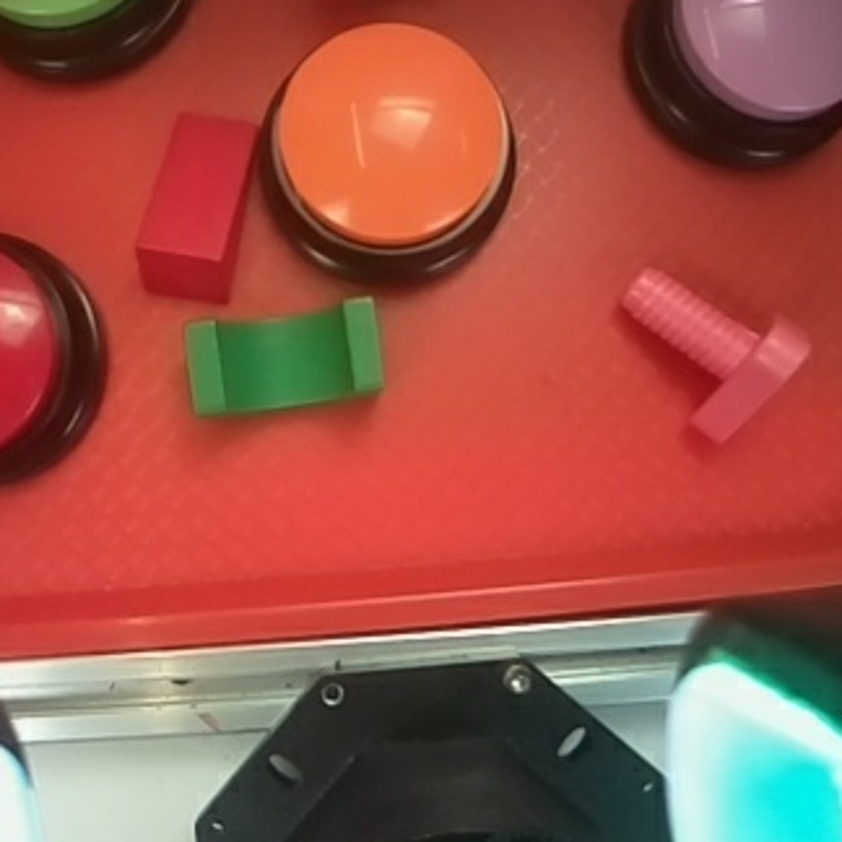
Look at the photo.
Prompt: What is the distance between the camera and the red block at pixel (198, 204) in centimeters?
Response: 28.9cm

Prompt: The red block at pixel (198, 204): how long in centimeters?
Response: 6.4cm

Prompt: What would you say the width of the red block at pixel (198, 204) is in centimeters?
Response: 3.1cm

